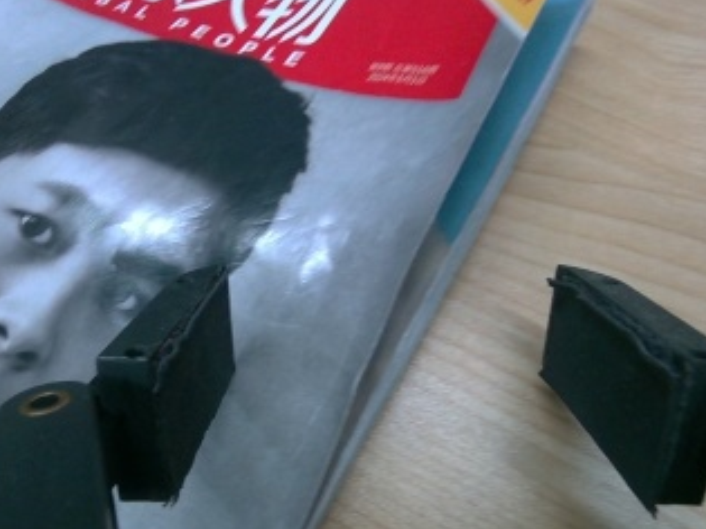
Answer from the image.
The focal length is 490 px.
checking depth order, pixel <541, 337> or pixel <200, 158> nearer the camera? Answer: Pixel <541, 337>.
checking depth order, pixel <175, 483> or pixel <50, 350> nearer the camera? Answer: Pixel <175, 483>.
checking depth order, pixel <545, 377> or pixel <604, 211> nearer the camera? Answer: Pixel <545, 377>.
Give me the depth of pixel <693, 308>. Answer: 11.4 cm.
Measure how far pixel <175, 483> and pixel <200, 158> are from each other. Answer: 9.4 cm.
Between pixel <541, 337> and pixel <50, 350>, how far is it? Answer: 11.3 cm.
